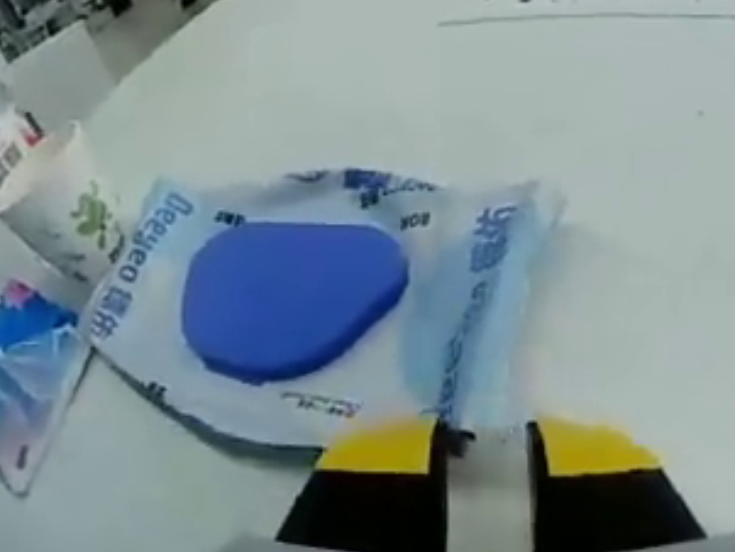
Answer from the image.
Input: Please give distance of the spot at (550, 20) from the spot at (159, 321). Answer in inches.
Output: 11 inches.
Input: Which is the closer of the two, the spot at (164, 418) or the spot at (550, 20)?
Output: The spot at (164, 418).
Input: Kindly provide the distance between the spot at (147, 523) and the spot at (279, 282). Answer in inches.
Output: 4 inches.
